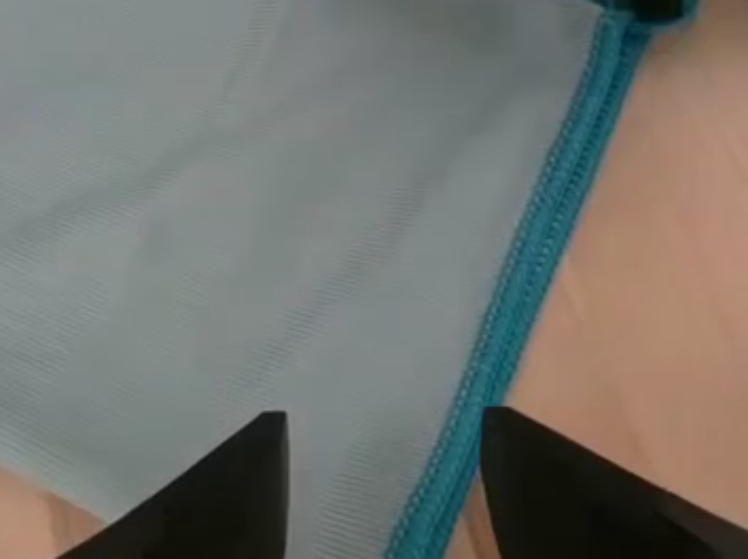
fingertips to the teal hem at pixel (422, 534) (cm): 4.9
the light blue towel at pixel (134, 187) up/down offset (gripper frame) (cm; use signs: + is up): +2.7
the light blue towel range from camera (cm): 18.0
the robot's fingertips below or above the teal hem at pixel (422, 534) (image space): above
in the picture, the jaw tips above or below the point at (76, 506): above
